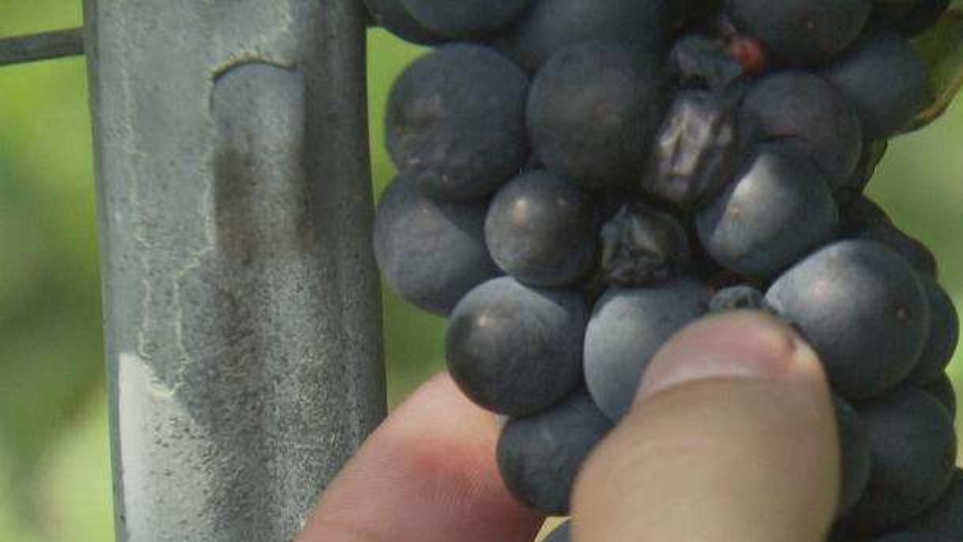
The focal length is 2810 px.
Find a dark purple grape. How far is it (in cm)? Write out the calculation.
Position in the image: (858, 315)
Edges: (812, 255), (905, 376)
Span in the image = √((905 − 812)² + (376 − 255)²) = 153 px
True span ≈ 1.4 cm
Depth = focal length × true span ÷ span in the image = 2810 × 1.4 ÷ 153 = 25.7 cm
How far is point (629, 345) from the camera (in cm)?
25.9
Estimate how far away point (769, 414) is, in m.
0.244
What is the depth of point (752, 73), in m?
0.262
